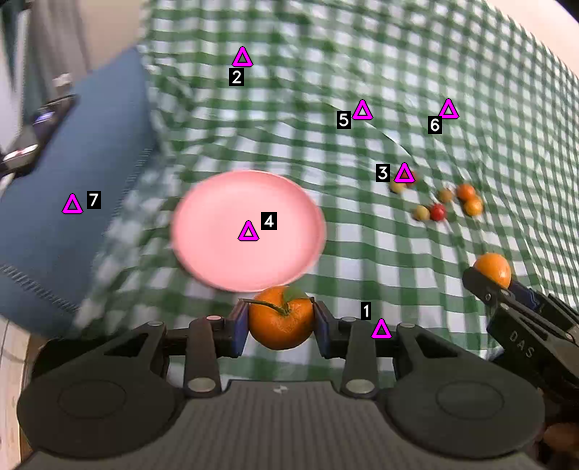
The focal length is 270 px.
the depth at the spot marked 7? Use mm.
Maybe 231 millimeters.

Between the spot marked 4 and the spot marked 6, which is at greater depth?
It would be the spot marked 6.

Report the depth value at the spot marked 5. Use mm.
Estimated at 527 millimeters.

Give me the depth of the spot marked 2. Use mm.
Close to 491 millimeters.

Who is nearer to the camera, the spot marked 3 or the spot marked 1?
Looks like the spot marked 1.

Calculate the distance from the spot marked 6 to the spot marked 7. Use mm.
Somewhere around 767 millimeters.

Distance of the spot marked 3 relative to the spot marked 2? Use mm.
Roughly 426 millimeters in a straight line.

